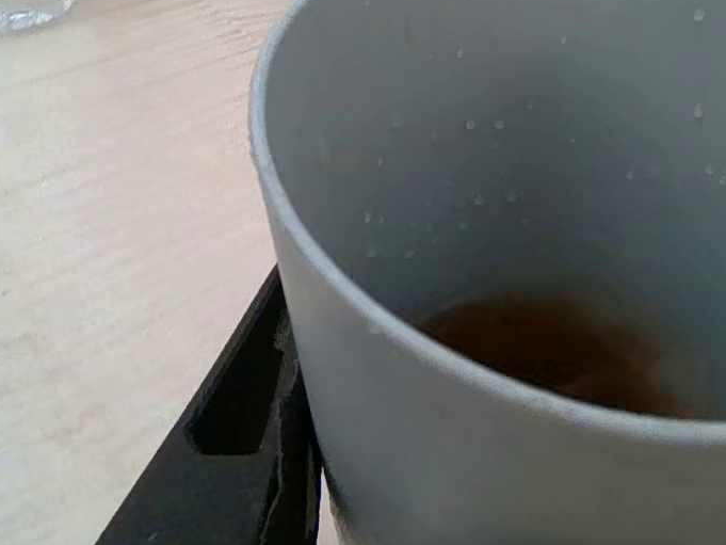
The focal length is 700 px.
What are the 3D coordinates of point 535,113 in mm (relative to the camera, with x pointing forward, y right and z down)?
(99, 25, -23)

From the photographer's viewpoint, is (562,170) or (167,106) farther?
(167,106)

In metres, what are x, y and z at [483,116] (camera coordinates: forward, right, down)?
(0.100, 0.018, -0.023)

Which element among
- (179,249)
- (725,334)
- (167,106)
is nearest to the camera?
(725,334)

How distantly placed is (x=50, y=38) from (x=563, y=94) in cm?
35.7

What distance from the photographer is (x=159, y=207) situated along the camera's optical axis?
259 millimetres

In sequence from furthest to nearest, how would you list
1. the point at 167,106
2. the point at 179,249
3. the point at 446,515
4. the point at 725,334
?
the point at 167,106
the point at 179,249
the point at 725,334
the point at 446,515

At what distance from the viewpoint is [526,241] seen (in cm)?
11.4

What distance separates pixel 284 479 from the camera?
0.252ft

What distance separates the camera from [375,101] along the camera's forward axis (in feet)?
0.296

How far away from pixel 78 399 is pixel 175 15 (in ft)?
0.905

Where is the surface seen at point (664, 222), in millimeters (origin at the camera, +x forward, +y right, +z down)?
(99, 45, -7)

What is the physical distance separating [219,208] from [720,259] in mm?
193

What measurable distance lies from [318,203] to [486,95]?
30 millimetres

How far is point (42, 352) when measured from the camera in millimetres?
207

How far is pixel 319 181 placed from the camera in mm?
87

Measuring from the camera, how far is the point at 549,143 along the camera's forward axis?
0.102 metres

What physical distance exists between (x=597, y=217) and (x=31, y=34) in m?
0.368

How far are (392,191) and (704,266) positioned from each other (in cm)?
4.6

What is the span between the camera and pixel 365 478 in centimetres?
7.0

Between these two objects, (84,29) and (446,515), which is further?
(84,29)

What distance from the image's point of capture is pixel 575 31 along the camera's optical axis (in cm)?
9.1

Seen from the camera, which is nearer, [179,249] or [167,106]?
[179,249]
